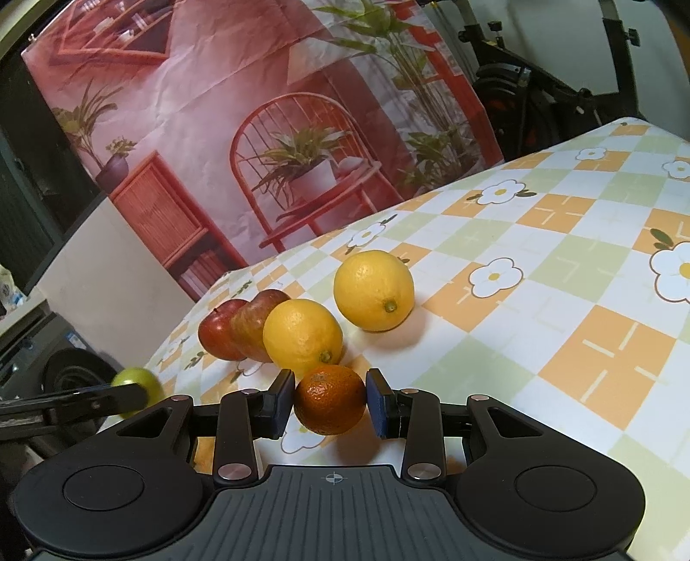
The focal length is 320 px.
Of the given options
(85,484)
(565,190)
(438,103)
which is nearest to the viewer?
(85,484)

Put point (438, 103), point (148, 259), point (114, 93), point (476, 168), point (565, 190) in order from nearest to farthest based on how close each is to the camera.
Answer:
point (565, 190)
point (114, 93)
point (438, 103)
point (476, 168)
point (148, 259)

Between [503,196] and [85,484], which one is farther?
[503,196]

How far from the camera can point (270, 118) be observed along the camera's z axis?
832 mm

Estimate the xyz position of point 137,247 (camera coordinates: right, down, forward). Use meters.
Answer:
(-0.772, -0.219, 1.115)

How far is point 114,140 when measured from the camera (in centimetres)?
71.6

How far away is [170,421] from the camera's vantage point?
0.245ft

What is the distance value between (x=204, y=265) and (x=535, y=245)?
2.975ft

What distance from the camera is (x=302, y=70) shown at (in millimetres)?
795

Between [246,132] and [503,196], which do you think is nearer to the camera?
[503,196]

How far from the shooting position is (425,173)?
1.01 metres

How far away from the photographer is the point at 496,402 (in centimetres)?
8.8

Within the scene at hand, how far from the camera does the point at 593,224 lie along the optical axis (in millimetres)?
170

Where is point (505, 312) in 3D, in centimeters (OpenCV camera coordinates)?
(10.5, 0.6, 17.4)

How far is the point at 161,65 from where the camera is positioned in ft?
2.21

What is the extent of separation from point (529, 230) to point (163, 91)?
99.7 centimetres

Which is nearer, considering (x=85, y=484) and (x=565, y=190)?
(x=85, y=484)

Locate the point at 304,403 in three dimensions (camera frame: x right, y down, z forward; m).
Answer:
(-0.011, 0.044, 0.135)

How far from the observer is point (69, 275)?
105.9 centimetres

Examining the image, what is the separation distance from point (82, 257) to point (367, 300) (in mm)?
1385

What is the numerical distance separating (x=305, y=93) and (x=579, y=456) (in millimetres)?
1032

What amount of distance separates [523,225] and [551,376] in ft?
0.49

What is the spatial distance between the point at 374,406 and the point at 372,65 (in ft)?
3.57
